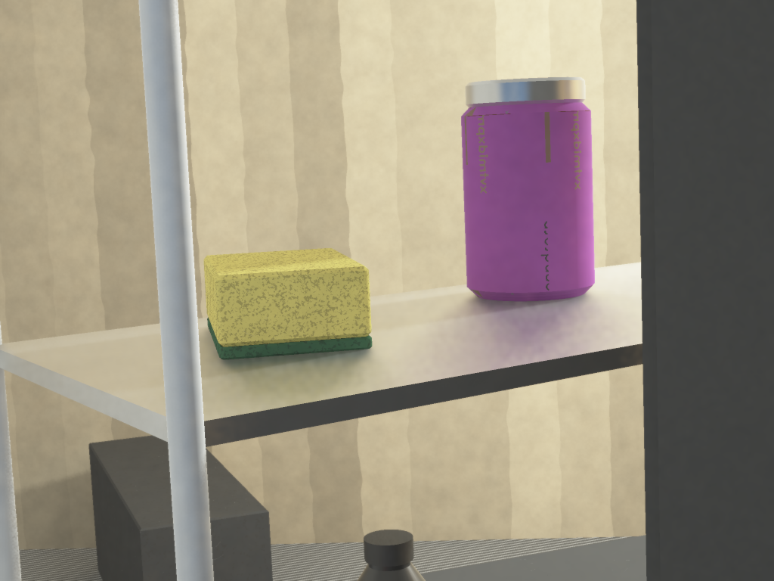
Distance (the jar at (527, 189), the sponge at (286, 302)):
20 centimeters
the sponge at (286, 302) vs the spot at (295, 134) nearer:
The sponge at (286, 302)
the jar at (527, 189) distance from viewpoint:
73 centimeters
